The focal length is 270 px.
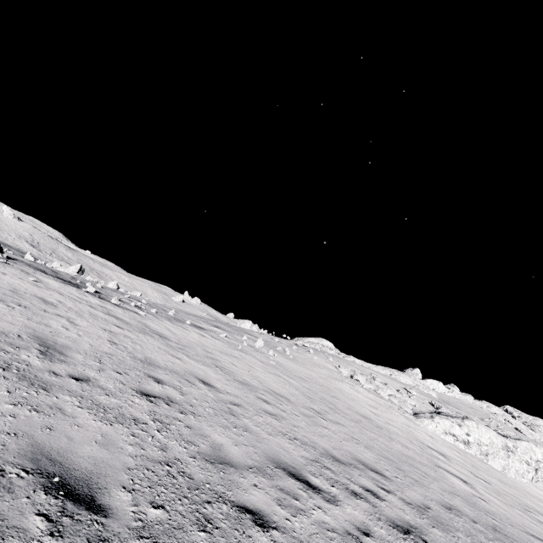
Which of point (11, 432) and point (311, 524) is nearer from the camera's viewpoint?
point (11, 432)

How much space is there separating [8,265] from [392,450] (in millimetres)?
18483

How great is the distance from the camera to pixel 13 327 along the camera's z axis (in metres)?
6.00

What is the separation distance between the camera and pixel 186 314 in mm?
22172

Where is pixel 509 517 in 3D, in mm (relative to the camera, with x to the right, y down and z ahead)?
(9204, 9499, 10500)

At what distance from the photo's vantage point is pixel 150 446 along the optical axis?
4.16 metres

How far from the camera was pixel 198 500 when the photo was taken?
3.54 m

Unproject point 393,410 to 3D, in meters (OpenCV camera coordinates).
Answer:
(8.88, 10.11, 19.80)

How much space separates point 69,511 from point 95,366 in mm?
3946

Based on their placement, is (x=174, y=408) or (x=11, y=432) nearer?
(x=11, y=432)

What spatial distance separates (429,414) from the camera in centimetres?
2114

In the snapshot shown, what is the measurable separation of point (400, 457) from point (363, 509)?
708 centimetres

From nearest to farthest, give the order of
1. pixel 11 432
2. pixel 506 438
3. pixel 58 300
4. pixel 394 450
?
1. pixel 11 432
2. pixel 58 300
3. pixel 394 450
4. pixel 506 438

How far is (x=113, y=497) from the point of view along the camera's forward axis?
2.95m

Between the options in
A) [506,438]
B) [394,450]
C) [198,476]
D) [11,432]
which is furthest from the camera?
[506,438]

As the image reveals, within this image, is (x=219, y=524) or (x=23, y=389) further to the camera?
(x=23, y=389)

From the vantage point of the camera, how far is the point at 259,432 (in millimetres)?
6676

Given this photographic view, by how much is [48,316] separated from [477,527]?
1353 cm

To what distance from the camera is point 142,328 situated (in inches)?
448

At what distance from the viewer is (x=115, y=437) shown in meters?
3.98

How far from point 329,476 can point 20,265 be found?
1672 centimetres

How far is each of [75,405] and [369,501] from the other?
6184 millimetres

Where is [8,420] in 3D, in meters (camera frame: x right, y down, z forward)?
(-3.21, 1.81, 3.30)
